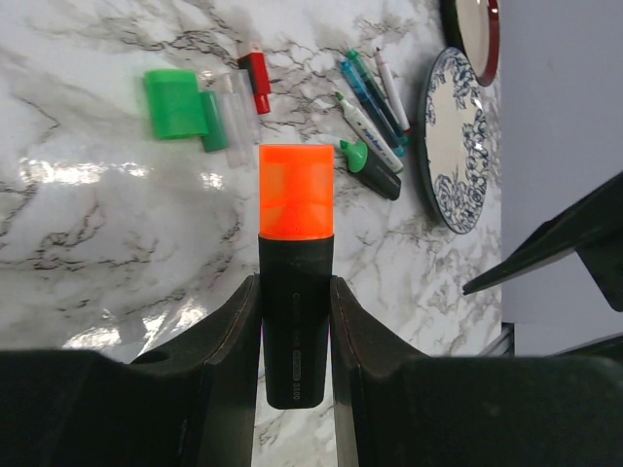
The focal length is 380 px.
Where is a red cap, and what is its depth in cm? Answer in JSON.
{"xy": [258, 80], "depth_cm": 22.0}
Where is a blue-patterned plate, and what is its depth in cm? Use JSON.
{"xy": [453, 136], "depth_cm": 47.7}
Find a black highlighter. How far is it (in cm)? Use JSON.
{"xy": [294, 336], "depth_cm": 14.2}
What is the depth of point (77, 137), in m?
0.159
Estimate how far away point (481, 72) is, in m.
0.549
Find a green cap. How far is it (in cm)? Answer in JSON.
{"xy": [176, 102], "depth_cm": 18.0}
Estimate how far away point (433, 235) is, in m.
0.450
